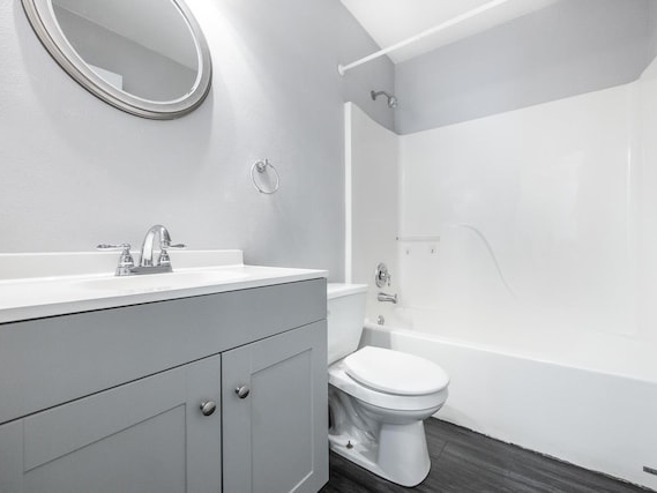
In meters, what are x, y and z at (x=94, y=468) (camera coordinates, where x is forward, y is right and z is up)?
(0.53, -0.41, -0.39)

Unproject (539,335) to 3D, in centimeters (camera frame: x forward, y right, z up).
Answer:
(190, 144, -60)

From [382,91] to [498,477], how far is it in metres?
2.50

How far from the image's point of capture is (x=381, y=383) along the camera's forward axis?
1.10 meters

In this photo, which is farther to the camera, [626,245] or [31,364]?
[626,245]

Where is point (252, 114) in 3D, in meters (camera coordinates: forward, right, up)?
(1.36, -0.35, 0.62)

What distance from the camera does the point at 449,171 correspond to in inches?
91.6

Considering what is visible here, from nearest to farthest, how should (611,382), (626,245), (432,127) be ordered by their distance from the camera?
(611,382) → (626,245) → (432,127)

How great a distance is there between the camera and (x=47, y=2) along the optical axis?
816 mm

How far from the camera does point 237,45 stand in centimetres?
130

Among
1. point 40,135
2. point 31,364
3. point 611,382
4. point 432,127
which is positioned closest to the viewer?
point 31,364

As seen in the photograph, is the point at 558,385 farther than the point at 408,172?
No

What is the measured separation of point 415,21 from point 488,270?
1945 millimetres

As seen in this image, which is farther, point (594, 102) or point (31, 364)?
point (594, 102)

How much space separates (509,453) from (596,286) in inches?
47.4

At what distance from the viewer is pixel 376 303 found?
2.16 metres

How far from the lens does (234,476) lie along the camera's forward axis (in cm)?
74

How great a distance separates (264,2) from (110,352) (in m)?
1.65

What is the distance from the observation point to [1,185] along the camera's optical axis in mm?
757

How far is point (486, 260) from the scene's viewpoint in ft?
7.02

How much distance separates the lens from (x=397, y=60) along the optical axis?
2577 millimetres

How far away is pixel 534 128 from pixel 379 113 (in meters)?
1.16

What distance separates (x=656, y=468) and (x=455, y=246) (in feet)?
4.92
